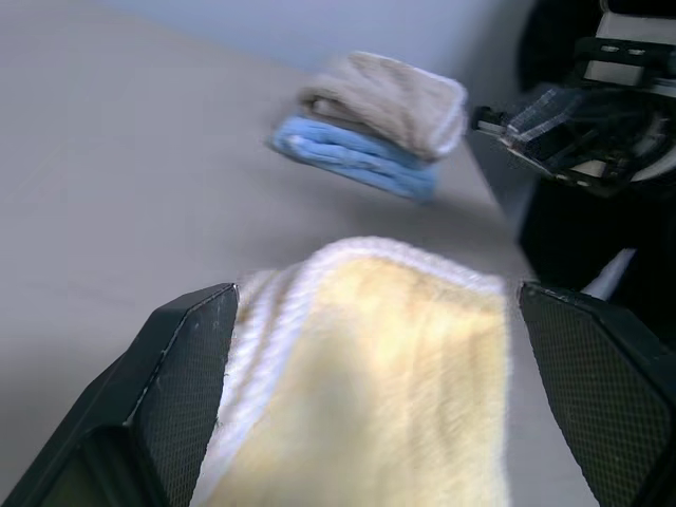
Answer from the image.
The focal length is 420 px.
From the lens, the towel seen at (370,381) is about 169 mm away.
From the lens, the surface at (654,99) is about 162 mm away.
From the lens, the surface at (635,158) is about 176 mm away.
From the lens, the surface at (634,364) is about 64 mm away.
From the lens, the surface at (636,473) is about 63 mm away.
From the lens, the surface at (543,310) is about 93 mm away.
